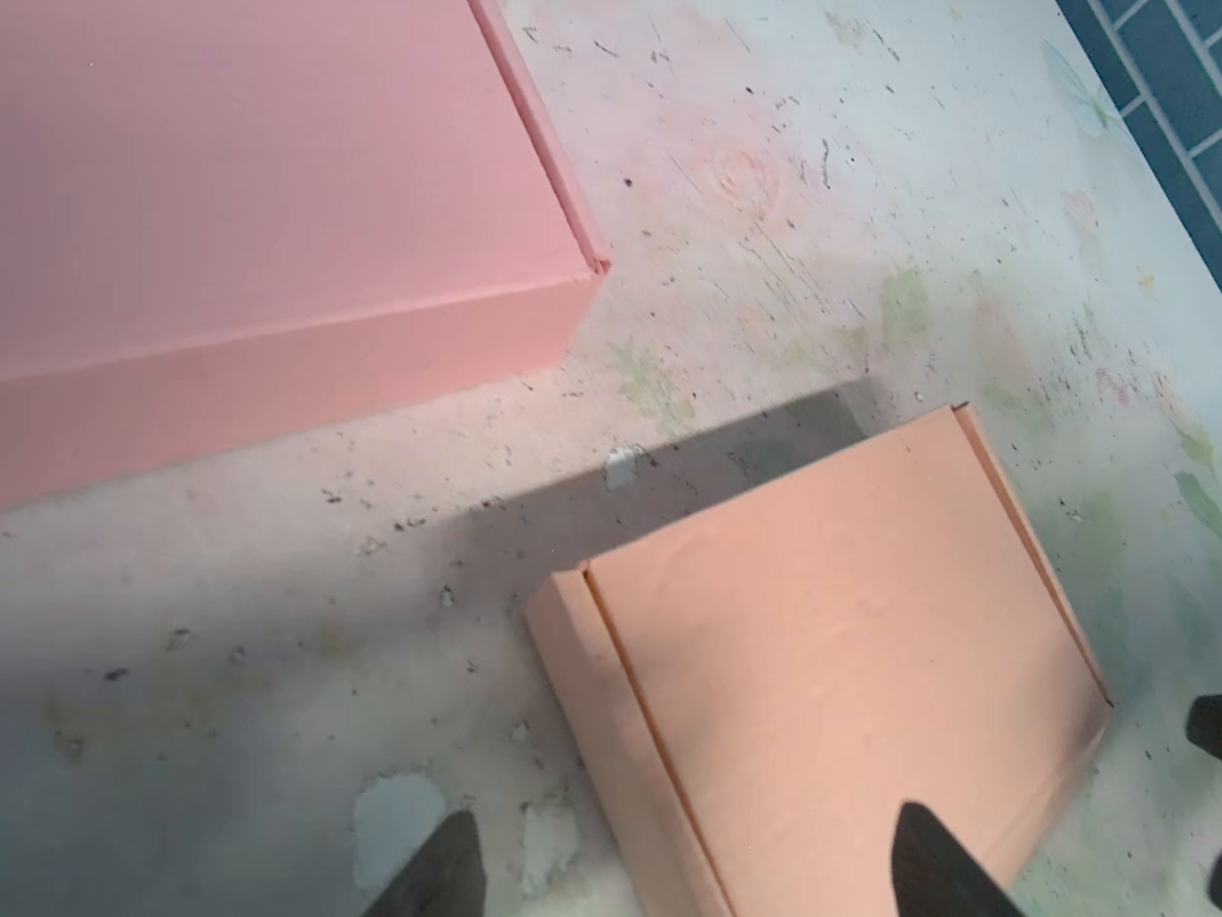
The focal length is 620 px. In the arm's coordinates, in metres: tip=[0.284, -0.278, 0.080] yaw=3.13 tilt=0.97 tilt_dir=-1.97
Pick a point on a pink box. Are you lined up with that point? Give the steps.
Pink box: at (202, 208)
Spot straight below the gripper: (537, 810)
Offset right in the picture ≈ -0.086 m
Offset up in the picture ≈ 0.102 m
Picture right, in the arm's axes = (cos(yaw), sin(yaw)) = (cos(3.13), sin(3.13)) = (-1.000, 0.012)
Picture up, in the arm's axes = (-sin(yaw), cos(yaw)) = (-0.012, -1.000)
Move = offset right * picture right + offset up * picture up = -0.086 * (-1.000, 0.012) + 0.102 * (-0.012, -1.000) = (0.085, -0.103) m
Target = tip + move = (0.284, -0.278) + (0.085, -0.103) = (0.369, -0.381) m
Distance to move = sqrt(0.085^2 + (-0.103)^2) = 0.134 m
Lined up (within 0.02 m)? 0.134 >= 0.02, so no
